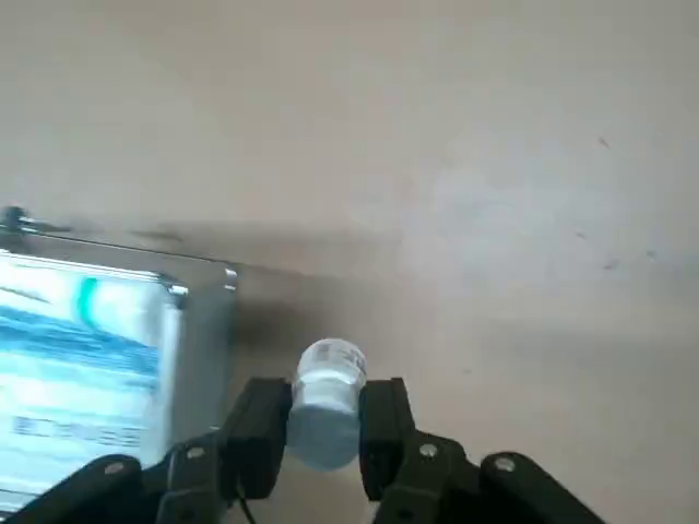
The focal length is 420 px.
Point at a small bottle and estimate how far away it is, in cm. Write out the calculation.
Position in the image: (326, 406)
Edge pixels: (292, 400), (359, 407)
Span in the image = √((359 − 292)² + (407 − 400)²) = 67 px
Real span ≈ 2.0 cm
Distance = focal length × real span ÷ span in the image = 420 × 2.0 ÷ 67 = 12.5 cm
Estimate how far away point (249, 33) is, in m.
0.344
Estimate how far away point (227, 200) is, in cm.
35.6
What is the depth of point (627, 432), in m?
0.366
